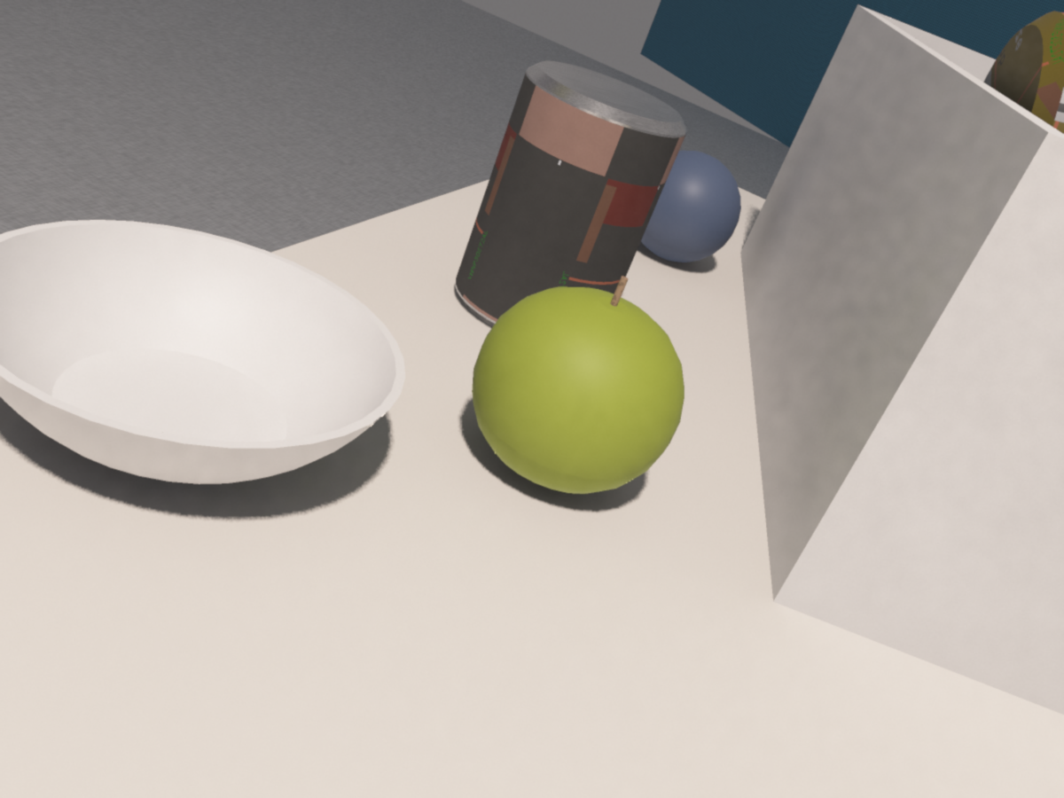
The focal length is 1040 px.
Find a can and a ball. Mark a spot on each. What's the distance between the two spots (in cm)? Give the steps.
Can: pixel (567, 188), depth: about 43.2 cm
Ball: pixel (693, 209), depth: about 60.2 cm
Gap in the image plane: about 8.1 cm
Depth gap = 60.2 - 43.2 = 17.0 cm
Total distance = sqrt(gap in the image plane^2 + depth gap^2) = sqrt(8.1^2 + 17.0^2) = 18.8 cm
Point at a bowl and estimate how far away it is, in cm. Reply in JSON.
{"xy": [185, 351], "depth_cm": 35.7}
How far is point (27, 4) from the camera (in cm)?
273.7
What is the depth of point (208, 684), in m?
0.245
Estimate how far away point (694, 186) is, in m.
0.601
